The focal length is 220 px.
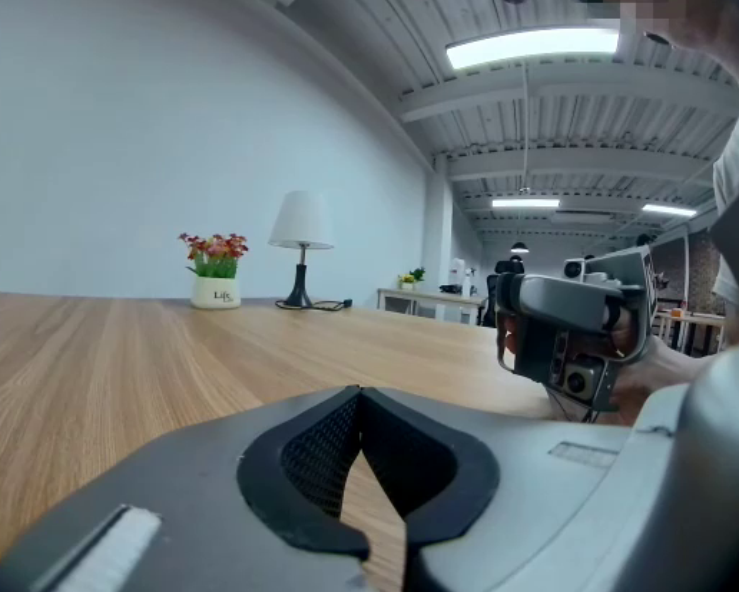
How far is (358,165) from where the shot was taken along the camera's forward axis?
1677 mm

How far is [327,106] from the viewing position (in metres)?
1.276

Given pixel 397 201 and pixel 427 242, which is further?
pixel 427 242

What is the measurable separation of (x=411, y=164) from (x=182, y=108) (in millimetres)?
2506

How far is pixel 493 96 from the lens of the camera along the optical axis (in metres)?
1.429

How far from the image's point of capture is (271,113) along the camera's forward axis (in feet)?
3.168

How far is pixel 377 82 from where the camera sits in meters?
1.563

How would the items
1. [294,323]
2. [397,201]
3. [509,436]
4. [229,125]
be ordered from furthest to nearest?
[397,201]
[229,125]
[294,323]
[509,436]

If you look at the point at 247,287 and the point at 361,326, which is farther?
the point at 247,287

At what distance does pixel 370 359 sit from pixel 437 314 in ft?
10.133

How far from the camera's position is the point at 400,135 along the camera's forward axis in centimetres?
213.5

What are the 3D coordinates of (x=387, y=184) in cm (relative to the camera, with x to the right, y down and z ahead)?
(20.2, -115.5, 206.6)

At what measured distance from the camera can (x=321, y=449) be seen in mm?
73

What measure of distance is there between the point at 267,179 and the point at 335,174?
598 mm

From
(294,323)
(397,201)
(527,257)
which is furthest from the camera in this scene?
(527,257)

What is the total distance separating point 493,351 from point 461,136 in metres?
3.406

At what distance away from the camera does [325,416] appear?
7.8 cm

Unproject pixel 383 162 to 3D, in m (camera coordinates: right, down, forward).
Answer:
(0.159, -1.348, 1.956)

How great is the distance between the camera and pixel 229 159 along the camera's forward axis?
2.843ft

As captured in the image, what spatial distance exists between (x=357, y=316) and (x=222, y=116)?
124.2cm

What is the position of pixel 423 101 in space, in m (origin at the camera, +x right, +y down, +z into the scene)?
(0.628, -2.059, 1.767)

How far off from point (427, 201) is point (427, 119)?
114.1cm

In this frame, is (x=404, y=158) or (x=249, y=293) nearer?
(x=249, y=293)
